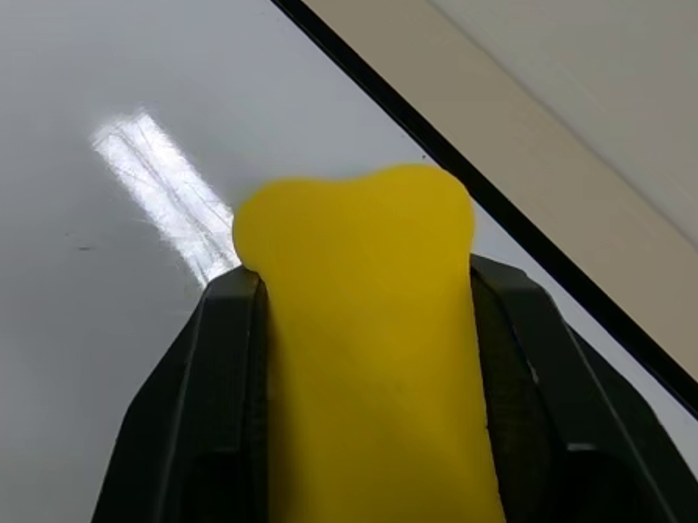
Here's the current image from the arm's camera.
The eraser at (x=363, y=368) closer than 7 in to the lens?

yes

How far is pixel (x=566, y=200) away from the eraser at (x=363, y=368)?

Best guess: 2.4 in.

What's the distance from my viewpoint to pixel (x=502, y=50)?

It's roughly 5.2 in from the lens.

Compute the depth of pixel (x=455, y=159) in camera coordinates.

4.9 in from the camera.

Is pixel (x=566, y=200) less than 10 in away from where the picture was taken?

yes

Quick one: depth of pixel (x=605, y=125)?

That's 5.1 in.

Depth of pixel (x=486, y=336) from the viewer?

Around 3.4 in.

